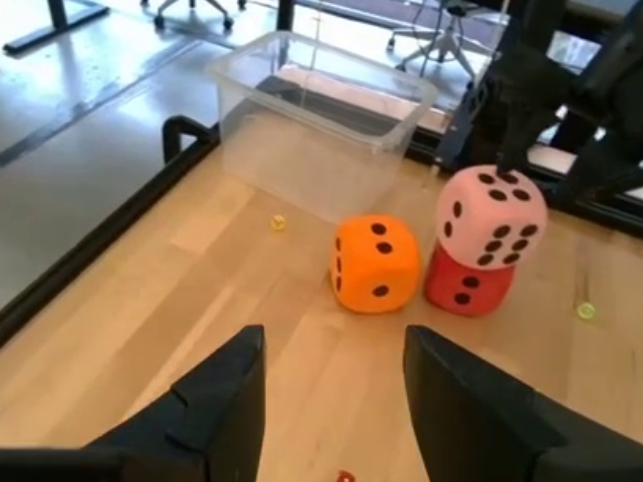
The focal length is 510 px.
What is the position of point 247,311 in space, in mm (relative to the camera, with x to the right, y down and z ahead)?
(-79, 75, 534)

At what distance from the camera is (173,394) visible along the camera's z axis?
0.236ft

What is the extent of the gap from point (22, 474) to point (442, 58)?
307.2 centimetres

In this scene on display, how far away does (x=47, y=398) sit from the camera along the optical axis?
425mm

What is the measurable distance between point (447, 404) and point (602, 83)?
16.76 inches

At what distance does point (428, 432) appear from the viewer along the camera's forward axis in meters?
0.092

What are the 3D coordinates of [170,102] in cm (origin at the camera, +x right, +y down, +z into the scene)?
(-74.6, -67.9, 247.8)

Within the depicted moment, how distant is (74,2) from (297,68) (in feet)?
10.049

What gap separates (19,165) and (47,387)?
1.884 meters

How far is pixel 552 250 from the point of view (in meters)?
0.694

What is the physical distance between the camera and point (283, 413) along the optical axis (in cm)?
45.7

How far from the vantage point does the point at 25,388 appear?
427 millimetres

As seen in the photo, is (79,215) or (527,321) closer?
(527,321)

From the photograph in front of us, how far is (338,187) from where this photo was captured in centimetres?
63.2

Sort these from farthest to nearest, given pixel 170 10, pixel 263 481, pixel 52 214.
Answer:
pixel 170 10 → pixel 52 214 → pixel 263 481

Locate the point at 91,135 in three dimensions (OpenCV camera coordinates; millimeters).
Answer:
(-1017, -466, 2193)

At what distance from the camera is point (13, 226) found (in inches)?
68.49

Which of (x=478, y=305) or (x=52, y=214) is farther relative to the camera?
(x=52, y=214)

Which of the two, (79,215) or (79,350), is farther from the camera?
(79,215)

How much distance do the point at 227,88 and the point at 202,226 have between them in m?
0.175

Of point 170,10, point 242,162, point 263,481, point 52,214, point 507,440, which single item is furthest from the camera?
point 170,10

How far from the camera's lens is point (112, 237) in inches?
22.42

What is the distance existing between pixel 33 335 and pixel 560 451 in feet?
1.679
